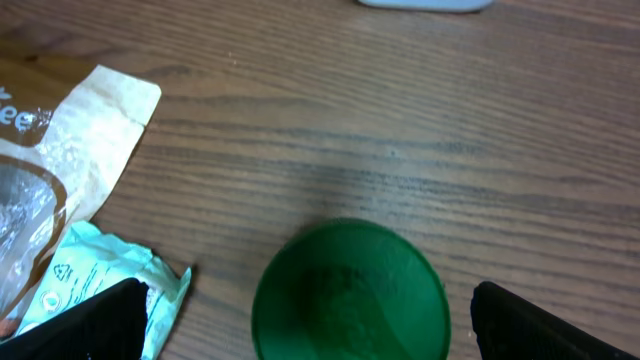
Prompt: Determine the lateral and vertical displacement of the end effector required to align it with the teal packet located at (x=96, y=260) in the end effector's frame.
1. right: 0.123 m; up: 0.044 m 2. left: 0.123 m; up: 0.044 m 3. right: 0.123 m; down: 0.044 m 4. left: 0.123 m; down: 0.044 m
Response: 4

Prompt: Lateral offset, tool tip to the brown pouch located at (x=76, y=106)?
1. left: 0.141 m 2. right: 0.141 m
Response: 1

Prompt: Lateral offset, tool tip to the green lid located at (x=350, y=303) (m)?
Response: Right: 0.011 m

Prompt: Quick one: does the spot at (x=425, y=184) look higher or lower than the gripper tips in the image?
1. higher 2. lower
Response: 1

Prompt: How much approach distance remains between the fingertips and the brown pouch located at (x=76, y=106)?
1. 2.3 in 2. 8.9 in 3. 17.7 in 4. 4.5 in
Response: 4

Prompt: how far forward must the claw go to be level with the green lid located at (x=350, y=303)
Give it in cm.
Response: 0.8 cm

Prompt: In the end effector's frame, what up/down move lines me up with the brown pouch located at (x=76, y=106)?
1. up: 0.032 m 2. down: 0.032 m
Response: 1

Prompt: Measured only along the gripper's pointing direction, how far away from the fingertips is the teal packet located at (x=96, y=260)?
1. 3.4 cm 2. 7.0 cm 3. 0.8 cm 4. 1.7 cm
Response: 2

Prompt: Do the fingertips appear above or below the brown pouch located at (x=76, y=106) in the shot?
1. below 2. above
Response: 1

